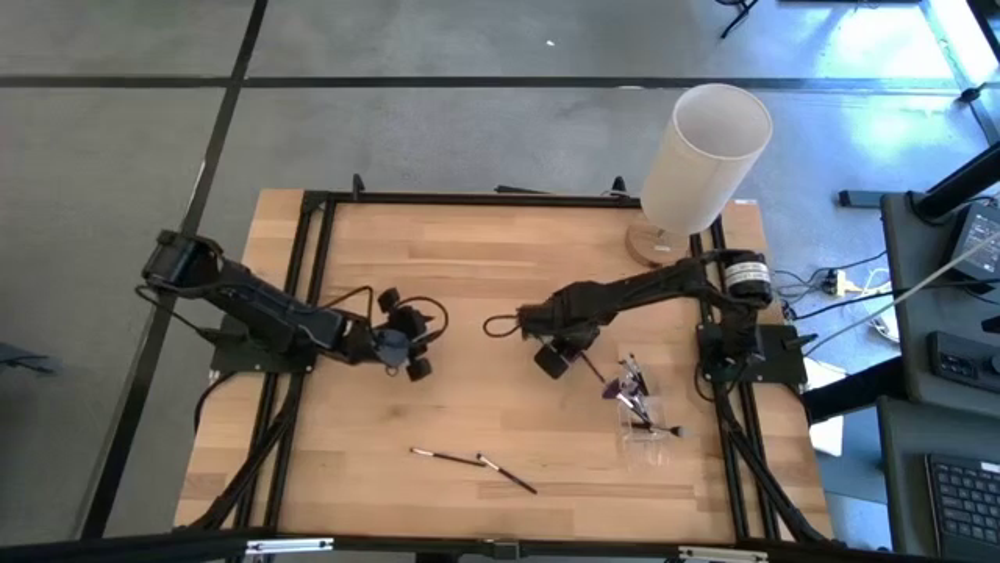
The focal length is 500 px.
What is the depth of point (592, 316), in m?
0.787
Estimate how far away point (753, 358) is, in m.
0.927
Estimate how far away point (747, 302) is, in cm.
68.8
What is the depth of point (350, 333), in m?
0.845
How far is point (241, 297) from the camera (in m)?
0.719
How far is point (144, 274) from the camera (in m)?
0.696
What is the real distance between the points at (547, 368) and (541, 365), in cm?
1.4
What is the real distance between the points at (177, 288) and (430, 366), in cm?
43.1
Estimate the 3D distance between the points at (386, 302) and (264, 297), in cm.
25.8
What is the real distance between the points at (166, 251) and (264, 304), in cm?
14.6
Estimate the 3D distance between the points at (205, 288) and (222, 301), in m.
0.098
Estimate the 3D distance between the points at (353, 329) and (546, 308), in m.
0.335
